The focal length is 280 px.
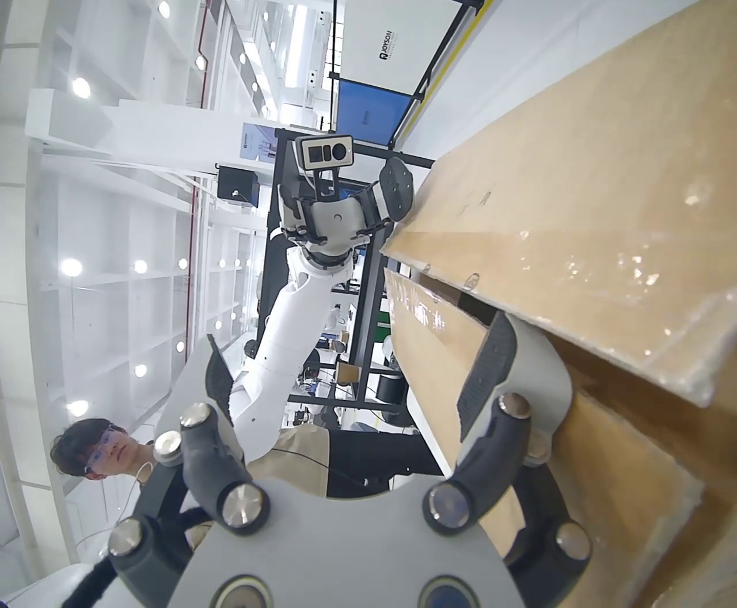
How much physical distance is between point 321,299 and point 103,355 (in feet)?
14.46

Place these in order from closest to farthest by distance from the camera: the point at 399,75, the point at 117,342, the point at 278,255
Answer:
the point at 278,255 → the point at 399,75 → the point at 117,342

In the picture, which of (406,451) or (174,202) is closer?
(406,451)

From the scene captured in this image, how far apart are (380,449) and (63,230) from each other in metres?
3.89

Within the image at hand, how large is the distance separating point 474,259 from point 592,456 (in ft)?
0.28

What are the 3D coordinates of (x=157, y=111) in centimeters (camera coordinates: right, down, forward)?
(-229.1, -214.8, 291.5)

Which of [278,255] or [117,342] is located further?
[117,342]

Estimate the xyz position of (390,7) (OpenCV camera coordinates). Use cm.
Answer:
(21.8, -225.6, 192.9)

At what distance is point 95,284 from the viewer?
10.377 ft

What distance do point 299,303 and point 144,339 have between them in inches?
187.06

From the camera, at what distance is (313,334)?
470 millimetres

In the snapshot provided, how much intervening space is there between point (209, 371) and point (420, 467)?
115.1 centimetres

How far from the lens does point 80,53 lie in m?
2.32

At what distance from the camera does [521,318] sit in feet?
0.30

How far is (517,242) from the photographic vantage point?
0.343 ft

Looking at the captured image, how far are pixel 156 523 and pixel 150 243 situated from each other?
4.98 metres

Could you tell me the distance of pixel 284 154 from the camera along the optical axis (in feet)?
2.52

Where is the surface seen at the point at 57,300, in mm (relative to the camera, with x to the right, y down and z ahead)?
(-3241, -36, 2759)

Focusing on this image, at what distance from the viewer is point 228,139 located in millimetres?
3105

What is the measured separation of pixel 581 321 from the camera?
0.227 ft

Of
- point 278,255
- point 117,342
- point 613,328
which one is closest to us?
point 613,328

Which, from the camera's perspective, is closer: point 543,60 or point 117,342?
point 543,60

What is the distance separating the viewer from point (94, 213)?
3049mm
